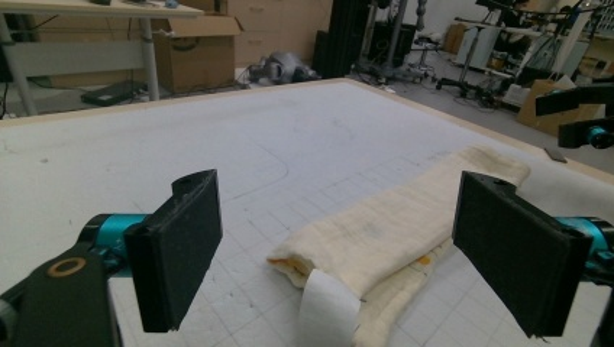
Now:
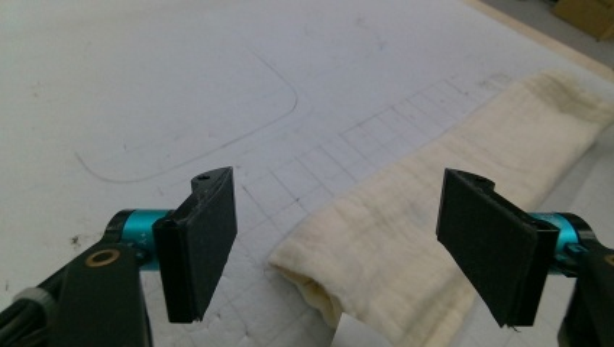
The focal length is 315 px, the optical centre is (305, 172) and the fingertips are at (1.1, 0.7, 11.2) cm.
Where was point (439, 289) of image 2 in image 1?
[389, 273]
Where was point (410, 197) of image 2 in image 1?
[368, 220]
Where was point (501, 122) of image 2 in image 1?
[439, 177]
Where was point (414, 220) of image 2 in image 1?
[372, 234]
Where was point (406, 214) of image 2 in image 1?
[365, 230]
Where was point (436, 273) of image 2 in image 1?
[386, 261]
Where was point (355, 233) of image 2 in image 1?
[327, 239]
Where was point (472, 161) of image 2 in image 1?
[415, 199]
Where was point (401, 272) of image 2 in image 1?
[361, 262]
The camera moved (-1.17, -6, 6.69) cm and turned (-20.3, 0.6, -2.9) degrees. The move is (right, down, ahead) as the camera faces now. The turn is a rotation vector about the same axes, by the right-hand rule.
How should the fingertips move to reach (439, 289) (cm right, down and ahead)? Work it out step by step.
Same point in image 1: (389, 273)
Lens distortion: small
With the camera's turn undone = (389, 273) rotated by (20.3, -0.6, 2.9) degrees = (379, 162)
Shift in y = 162 - 289 = -127 px
Pixels from centre = 162 - 172 = -10 px
Depth = (focal length · move down - pixels from centre · move ahead) / shift = (315 · (-6) - (-10) · 6.69) / (-127) = (-1890 - (-66.9)) / (-127) = -1823.1 / (-127) = 14.4 cm
Right of the camera = (x - centre x) · depth / focal length = (439 - 305) · 14.4 / 315 = 6.1 cm
Down from the camera = (y - centre y) · depth / focal length = (289 - 172) · 14.4 / 315 = 5.3 cm
From the fingertips = (right, down, depth) - fingertips = (6.1, 5.3, 14.4) - (1.1, 0.7, 11.2) = (5.0, 4.6, 3.2) cm
Between the fingers? no
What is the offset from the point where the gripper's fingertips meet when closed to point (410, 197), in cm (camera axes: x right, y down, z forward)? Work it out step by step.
Same point in image 1: (368, 220)
Lens distortion: small
With the camera's turn undone = (368, 220) rotated by (20.3, -0.6, 2.9) degrees = (365, 110)
Shift in y = 110 - 197 = -87 px
Pixels from centre = 110 - 172 = -62 px
Depth = (focal length · move down - pixels from centre · move ahead) / shift = (315 · (-6) - (-62) · 6.69) / (-87) = (-1890 - (-414.78)) / (-87) = -1475.22 / (-87) = 17.0 cm
Right of the camera = (x - centre x) · depth / focal length = (410 - 305) · 17.0 / 315 = 5.7 cm
Down from the camera = (y - centre y) · depth / focal length = (197 - 172) · 17.0 / 315 = 1.3 cm
From the fingertips = (right, down, depth) - fingertips = (5.7, 1.3, 17.0) - (1.1, 0.7, 11.2) = (4.6, 0.6, 5.8) cm
Between the fingers? no
